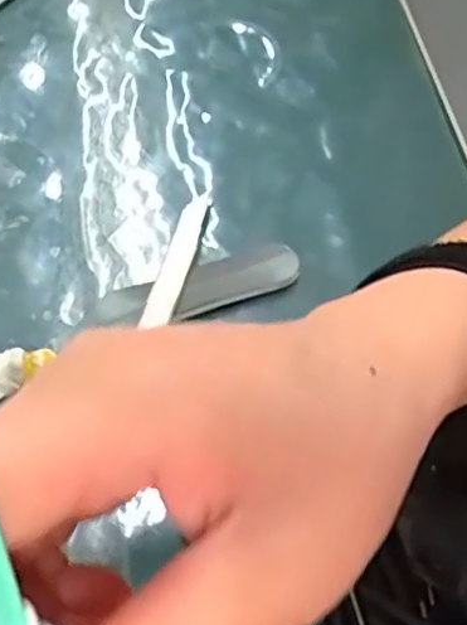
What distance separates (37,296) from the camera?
0.290 metres

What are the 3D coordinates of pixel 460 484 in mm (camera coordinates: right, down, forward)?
(64, 49, 210)

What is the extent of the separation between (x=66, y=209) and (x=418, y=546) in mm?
194

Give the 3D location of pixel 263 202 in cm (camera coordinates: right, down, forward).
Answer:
(1.3, -4.9, 32.1)

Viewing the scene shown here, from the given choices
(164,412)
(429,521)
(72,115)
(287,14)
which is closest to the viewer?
(164,412)

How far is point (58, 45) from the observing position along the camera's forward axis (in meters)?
0.350

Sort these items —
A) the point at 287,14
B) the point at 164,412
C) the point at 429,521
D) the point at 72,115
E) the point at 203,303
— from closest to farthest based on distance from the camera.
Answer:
1. the point at 164,412
2. the point at 429,521
3. the point at 203,303
4. the point at 72,115
5. the point at 287,14

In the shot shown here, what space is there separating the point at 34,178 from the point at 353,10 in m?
0.192

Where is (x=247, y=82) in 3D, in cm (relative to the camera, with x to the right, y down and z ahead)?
(0.7, -11.2, 34.9)

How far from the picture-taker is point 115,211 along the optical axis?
30.9 cm

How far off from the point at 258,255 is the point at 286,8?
0.150 m

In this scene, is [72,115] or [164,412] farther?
[72,115]

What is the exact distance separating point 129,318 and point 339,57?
0.595ft

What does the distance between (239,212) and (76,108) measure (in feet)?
0.306

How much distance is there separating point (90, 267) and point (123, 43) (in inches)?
5.11

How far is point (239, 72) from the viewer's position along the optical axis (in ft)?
1.153

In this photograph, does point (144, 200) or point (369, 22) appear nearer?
point (144, 200)

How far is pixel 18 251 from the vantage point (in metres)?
0.299

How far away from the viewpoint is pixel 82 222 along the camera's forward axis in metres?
0.308

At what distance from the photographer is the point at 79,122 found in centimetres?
32.7

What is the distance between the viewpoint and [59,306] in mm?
289

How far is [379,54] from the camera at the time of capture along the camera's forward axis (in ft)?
1.206

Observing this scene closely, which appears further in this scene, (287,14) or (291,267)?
(287,14)
